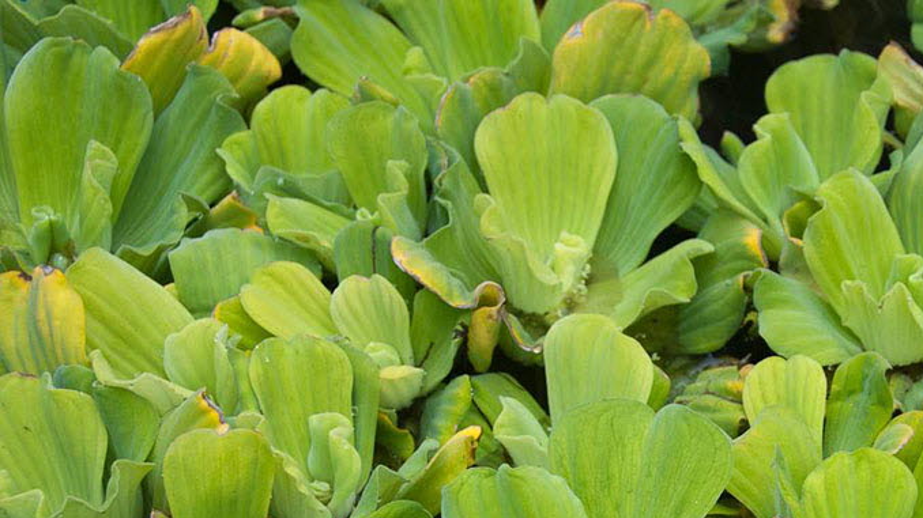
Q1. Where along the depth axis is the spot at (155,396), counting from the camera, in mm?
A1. 773 mm or so.

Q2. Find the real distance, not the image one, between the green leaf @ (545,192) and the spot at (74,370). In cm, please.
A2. I'd say 20.6 cm.

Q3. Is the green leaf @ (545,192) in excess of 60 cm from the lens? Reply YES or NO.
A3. YES

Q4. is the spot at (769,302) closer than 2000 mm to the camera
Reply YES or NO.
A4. YES

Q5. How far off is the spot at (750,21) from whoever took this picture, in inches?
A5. Close to 38.8 in.

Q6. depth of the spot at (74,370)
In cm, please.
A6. Maybe 77.3 cm.

